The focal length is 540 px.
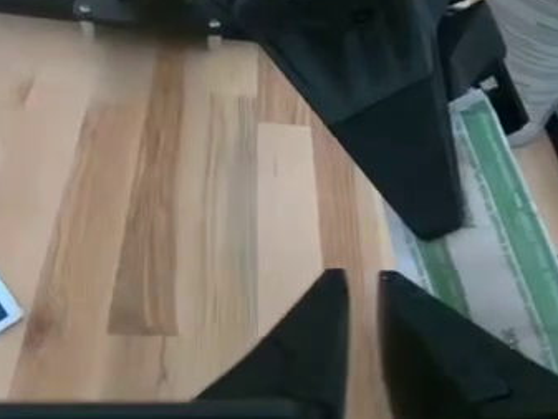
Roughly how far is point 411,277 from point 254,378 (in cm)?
7.0

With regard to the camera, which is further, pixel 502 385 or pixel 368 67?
pixel 368 67

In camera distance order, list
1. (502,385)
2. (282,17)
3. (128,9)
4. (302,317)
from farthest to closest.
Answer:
1. (128,9)
2. (282,17)
3. (302,317)
4. (502,385)

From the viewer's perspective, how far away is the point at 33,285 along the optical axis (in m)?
0.328

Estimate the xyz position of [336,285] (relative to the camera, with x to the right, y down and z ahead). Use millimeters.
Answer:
(11, 14, 98)

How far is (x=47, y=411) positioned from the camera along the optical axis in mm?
37

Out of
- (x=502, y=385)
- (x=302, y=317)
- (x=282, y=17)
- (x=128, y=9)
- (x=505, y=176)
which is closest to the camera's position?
(x=502, y=385)

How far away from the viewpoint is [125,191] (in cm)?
37.9

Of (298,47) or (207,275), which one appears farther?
(207,275)

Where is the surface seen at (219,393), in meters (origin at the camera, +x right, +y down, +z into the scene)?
(-0.007, 0.021, 0.062)

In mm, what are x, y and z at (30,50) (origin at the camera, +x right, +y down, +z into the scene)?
(-201, -130, 448)

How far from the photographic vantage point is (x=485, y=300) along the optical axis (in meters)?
0.114

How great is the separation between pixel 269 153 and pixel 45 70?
0.627 feet

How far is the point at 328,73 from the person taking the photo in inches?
5.56

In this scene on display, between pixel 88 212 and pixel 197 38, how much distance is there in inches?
8.15

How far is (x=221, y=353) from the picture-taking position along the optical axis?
319 millimetres

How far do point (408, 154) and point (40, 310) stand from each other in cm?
26.6

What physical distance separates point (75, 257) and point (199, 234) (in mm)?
78

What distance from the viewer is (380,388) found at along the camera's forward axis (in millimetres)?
319

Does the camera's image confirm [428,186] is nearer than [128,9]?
Yes

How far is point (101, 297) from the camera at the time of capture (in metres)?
0.330

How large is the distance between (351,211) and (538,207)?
0.523 feet

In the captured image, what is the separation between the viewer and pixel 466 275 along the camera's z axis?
11.8 cm
